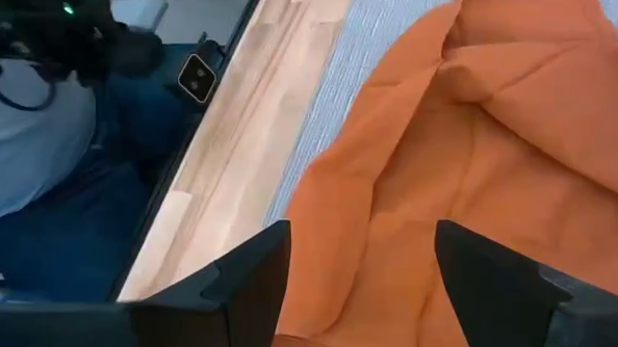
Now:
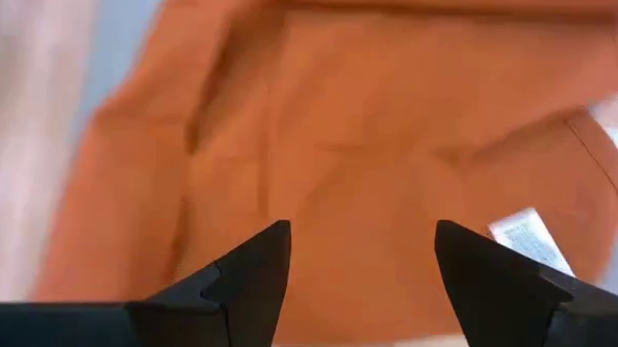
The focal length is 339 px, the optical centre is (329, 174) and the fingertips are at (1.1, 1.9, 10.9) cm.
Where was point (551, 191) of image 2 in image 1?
out of view
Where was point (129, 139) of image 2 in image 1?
[333, 189]
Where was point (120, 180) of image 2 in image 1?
[325, 218]
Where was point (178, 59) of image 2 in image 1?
[377, 129]
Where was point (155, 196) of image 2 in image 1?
[347, 237]
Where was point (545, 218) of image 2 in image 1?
out of view
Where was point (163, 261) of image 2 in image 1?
[346, 290]
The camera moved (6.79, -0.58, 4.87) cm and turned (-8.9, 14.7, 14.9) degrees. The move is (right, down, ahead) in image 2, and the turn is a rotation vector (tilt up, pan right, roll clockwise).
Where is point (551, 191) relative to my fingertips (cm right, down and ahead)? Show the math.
Same point in image 1: out of view, so can't triangulate
Estimated depth ≈ 19.5 cm
Right of the camera = (x - centre x) · depth / focal length = (551 - 329) · 19.5 / 339 = 12.8 cm
Down from the camera = (y - centre y) · depth / focal length = (191 - 174) · 19.5 / 339 = 1.0 cm
Offset = (right, down, depth) - fingertips = (12.8, 1.0, 19.5) - (1.1, 1.9, 10.9) = (11.7, -0.9, 8.6) cm
Between the fingers? no
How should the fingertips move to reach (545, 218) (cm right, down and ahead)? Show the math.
Same point in image 1: out of view, so can't triangulate
Estimated depth ≈ 19.2 cm
Right of the camera ≈ 12.4 cm
Down from the camera ≈ 2.5 cm
Offset = (right, down, depth) - fingertips = (12.4, 2.5, 19.2) - (1.1, 1.9, 10.9) = (11.3, 0.6, 8.3) cm
Between the fingers? no
